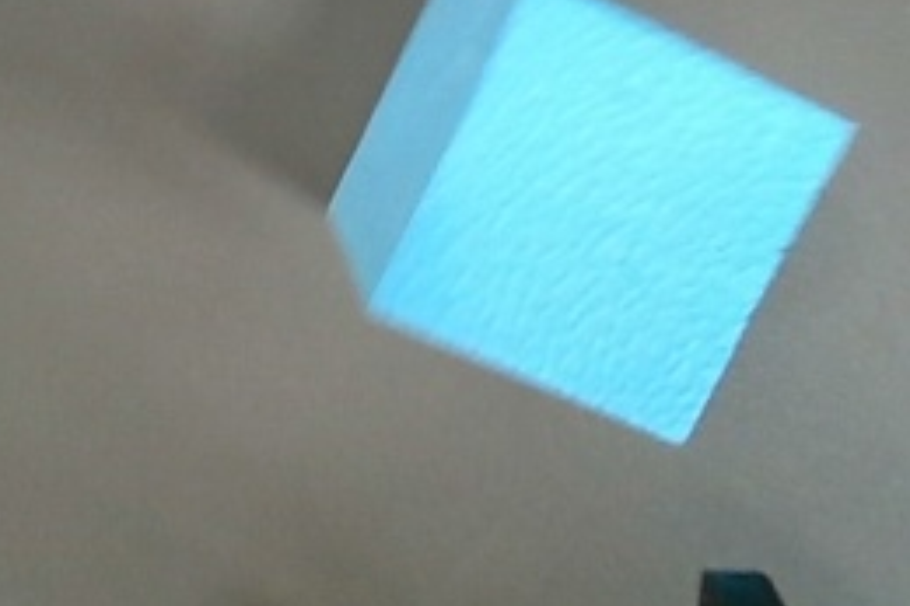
<question>Determine the physical width of the light blue block @ <575, 190>. Roughly is fine. Tell me briefly.</question>
<answer>The light blue block @ <575, 190>: about 3 inches.</answer>
<question>So how far away from us is the light blue block @ <575, 190> in this picture? Roughly is fine. Tell me briefly.</question>
<answer>8 inches or so.</answer>
